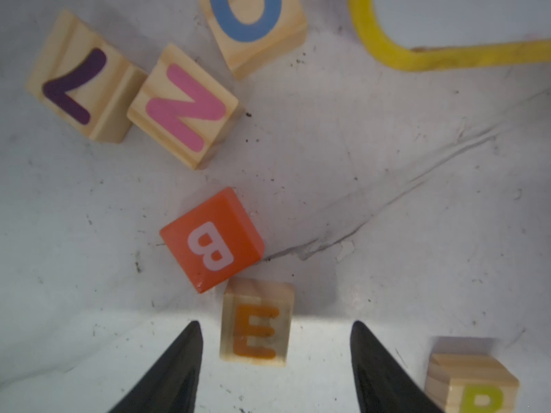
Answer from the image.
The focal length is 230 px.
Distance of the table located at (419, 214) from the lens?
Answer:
That's 4.0 inches.
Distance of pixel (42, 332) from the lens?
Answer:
That's 4.6 inches.
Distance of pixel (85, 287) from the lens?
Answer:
That's 4.4 inches.
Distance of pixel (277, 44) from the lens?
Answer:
That's 3.1 inches.
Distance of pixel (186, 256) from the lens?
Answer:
That's 3.6 inches.
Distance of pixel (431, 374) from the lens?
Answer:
That's 4.4 inches.
